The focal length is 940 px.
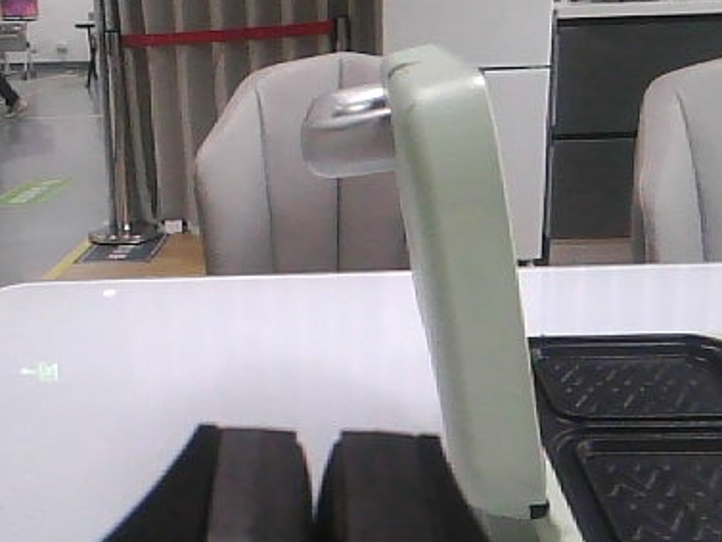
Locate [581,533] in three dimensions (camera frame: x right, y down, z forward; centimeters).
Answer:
(9.0, 10.7, 38.9)

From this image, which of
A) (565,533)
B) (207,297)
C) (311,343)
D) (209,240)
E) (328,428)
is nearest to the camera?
(565,533)

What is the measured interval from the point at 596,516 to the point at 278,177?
4.114 ft

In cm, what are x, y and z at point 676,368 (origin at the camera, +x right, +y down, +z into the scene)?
(18.4, 5.7, 56.0)

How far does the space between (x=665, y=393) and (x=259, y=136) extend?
1.151 metres

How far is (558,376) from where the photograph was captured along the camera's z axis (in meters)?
0.555

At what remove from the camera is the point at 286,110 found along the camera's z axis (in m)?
1.605

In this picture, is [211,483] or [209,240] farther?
[209,240]

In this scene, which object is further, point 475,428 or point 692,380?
point 692,380

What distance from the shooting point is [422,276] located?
346 mm

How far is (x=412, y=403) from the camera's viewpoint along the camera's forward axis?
2.124 feet

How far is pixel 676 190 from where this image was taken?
4.303 ft

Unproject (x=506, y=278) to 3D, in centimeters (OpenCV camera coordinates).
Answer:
(4.9, 0.3, 31.7)

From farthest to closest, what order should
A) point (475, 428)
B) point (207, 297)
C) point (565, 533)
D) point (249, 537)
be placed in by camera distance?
point (207, 297)
point (565, 533)
point (475, 428)
point (249, 537)

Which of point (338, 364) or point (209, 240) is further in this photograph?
point (209, 240)

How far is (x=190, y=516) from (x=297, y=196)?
153.7cm

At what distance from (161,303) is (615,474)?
0.521 meters

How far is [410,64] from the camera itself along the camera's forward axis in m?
0.371

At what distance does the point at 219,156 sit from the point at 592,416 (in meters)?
1.117

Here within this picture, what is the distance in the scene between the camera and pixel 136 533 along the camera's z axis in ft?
0.297

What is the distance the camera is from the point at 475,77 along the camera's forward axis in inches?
12.72

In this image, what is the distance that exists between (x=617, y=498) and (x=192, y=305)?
0.513m

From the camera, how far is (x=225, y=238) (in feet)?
5.061
